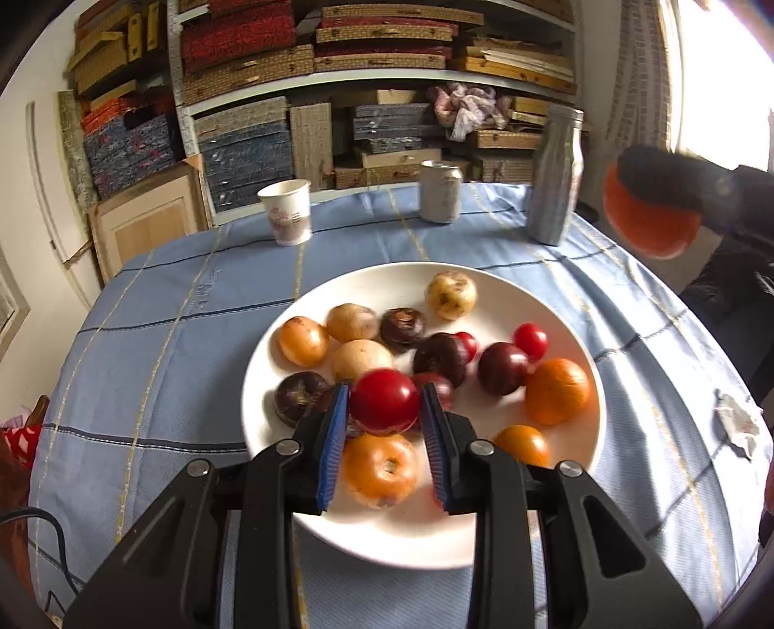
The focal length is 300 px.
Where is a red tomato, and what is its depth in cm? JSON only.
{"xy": [384, 401], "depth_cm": 10.9}
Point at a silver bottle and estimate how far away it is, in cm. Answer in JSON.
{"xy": [554, 174], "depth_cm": 32.4}
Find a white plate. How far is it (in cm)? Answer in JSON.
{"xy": [576, 440], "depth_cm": 15.4}
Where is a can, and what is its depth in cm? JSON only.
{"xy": [440, 191], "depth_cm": 39.5}
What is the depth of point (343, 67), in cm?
83.4
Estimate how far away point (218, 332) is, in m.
0.28
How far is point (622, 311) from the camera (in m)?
0.26
